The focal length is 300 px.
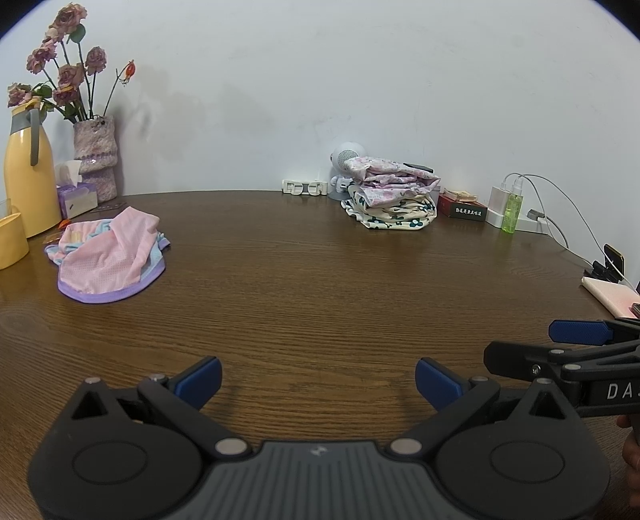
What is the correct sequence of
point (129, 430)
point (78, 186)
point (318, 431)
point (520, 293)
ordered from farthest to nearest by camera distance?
point (78, 186), point (520, 293), point (318, 431), point (129, 430)

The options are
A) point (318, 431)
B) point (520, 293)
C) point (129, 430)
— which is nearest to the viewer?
point (129, 430)

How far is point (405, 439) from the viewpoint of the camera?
0.063m

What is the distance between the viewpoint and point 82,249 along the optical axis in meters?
0.294

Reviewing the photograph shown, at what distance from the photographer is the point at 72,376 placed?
0.536 feet

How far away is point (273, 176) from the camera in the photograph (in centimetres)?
68.9

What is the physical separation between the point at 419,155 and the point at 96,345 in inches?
28.48

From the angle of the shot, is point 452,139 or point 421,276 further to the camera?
point 452,139

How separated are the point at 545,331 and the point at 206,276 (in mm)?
379

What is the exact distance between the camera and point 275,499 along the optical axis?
4.4 centimetres

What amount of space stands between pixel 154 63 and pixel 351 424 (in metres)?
0.906

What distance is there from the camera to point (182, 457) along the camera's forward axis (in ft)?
0.172

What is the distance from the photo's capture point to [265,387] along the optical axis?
187mm

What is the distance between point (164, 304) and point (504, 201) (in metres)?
0.687

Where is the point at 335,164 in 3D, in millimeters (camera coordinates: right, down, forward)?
(35, -283, 623)

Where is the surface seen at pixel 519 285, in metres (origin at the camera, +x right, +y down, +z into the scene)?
(0.277, -0.007, 0.342)

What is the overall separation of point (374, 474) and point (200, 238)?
0.418 m

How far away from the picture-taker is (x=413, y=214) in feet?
1.614

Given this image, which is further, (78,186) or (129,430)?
(78,186)

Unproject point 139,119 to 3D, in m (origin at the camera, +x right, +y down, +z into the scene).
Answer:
(-0.499, -0.471, 0.606)

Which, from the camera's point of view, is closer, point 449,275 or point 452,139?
point 449,275

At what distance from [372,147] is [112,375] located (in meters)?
0.676

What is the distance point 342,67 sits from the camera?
1.789ft
